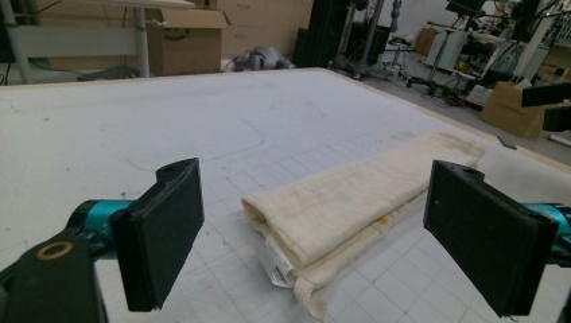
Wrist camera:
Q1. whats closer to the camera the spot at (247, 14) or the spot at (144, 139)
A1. The spot at (144, 139).

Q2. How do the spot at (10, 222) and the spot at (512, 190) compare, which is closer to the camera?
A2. The spot at (10, 222).

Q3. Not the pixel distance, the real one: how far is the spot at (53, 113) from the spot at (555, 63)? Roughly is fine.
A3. ~492 centimetres.

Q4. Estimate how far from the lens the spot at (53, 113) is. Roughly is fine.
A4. ~31 centimetres.

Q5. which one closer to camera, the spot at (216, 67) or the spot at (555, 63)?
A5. The spot at (216, 67).

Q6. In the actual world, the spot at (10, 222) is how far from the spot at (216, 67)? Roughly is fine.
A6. ~258 centimetres.

